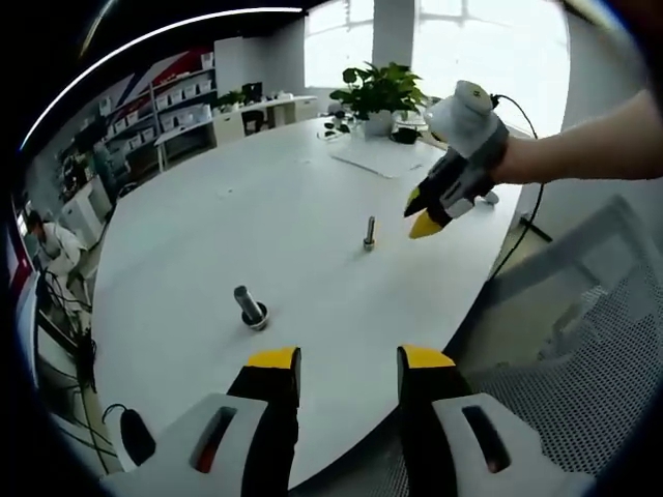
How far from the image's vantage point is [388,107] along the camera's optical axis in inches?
29.60

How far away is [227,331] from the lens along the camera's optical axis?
254 millimetres

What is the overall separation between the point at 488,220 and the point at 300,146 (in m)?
0.695

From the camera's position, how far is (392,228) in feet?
1.343

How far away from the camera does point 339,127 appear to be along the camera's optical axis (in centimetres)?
76.4

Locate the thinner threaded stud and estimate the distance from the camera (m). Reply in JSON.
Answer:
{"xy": [369, 232], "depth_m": 0.349}

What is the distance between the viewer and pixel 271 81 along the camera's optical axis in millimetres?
3927

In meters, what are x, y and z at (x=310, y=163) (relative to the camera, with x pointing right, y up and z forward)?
(-0.110, 0.275, 0.639)

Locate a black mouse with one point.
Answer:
[135, 435]

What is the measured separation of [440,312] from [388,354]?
99 millimetres

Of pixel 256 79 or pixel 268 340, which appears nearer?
pixel 268 340

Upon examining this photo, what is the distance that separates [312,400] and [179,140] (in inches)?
225.31

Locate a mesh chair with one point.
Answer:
[580, 342]

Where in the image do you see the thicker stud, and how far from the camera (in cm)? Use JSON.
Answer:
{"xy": [250, 305], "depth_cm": 23.2}

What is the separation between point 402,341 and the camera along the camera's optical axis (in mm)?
253

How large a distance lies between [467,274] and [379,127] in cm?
78.9

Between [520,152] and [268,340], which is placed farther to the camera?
[268,340]

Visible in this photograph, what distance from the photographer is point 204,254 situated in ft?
1.169

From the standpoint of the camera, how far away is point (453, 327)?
0.858 feet

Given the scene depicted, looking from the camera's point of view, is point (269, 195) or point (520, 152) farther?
point (269, 195)

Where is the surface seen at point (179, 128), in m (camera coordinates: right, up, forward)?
(-2.344, 1.734, 2.066)

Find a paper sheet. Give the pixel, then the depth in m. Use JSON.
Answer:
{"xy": [383, 157], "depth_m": 0.679}

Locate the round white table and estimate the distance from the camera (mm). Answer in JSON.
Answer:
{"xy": [207, 228], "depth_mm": 413}
